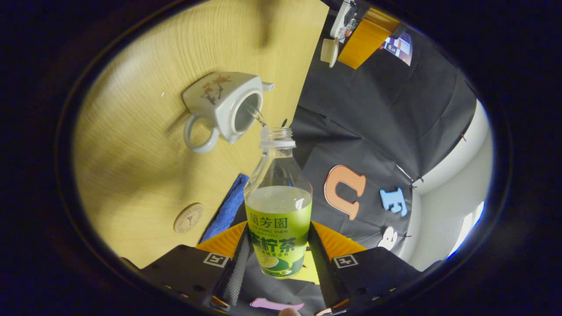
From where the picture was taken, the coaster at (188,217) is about 22 centimeters away.
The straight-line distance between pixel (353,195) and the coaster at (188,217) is 85 centimeters.
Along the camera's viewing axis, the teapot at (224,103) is 9 centimeters out.
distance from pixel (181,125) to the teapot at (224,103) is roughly 8 centimeters
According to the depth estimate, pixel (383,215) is 77 centimeters from the camera.
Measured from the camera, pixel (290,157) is 12 centimeters away.
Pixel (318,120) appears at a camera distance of 98 centimeters.
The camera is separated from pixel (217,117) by 9 centimeters.
